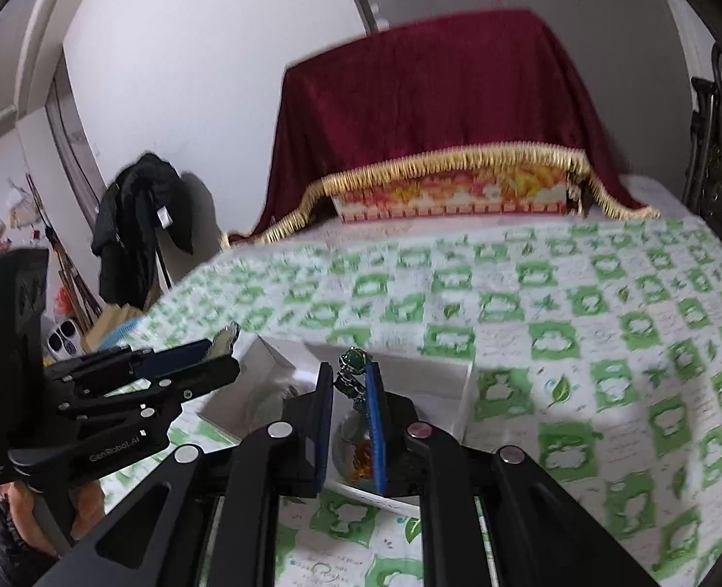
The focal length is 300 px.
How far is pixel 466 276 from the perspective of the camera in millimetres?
309

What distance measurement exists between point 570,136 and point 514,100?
0.286 feet

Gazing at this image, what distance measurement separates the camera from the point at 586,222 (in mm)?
323

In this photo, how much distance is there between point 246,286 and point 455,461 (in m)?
0.428

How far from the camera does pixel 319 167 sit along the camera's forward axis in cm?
49.1

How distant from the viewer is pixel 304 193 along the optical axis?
1.767 feet

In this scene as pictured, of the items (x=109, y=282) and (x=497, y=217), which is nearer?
(x=497, y=217)

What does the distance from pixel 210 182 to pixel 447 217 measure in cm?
84.6

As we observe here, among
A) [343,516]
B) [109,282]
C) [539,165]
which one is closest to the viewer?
[343,516]

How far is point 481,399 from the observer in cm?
19.4

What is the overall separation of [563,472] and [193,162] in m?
1.191

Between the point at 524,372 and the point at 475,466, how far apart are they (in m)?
0.163

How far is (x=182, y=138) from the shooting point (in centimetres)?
82.5

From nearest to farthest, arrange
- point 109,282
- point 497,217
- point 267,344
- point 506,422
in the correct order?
point 506,422, point 267,344, point 497,217, point 109,282

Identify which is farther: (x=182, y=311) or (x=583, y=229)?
(x=182, y=311)

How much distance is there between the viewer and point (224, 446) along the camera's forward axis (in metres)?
0.216

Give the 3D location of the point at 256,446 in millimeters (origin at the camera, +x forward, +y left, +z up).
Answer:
(68, 27, -40)

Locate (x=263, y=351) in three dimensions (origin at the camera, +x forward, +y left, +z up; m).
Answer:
(0.261, 0.089, -0.053)

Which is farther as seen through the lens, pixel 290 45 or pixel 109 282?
pixel 109 282

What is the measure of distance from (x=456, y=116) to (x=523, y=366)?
332mm

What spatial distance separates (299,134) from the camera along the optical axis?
459 mm

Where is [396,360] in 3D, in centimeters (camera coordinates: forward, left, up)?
(19.7, -2.4, -4.4)

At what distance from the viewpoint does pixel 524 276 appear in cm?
28.1
